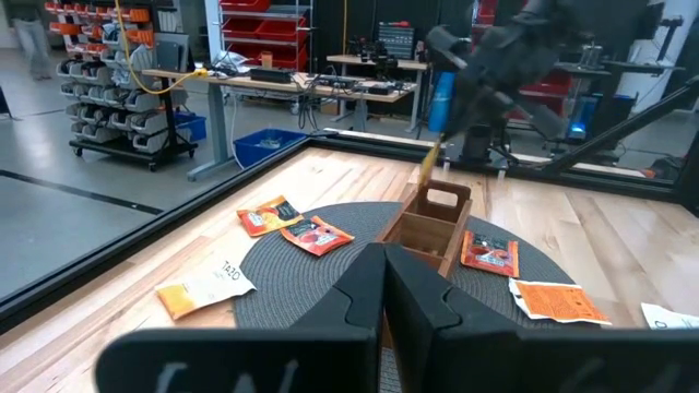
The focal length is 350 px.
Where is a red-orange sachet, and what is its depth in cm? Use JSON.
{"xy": [275, 214], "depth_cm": 49.2}
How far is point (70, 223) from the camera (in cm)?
202.8
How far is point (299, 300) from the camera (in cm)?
34.4
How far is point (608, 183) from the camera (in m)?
0.653
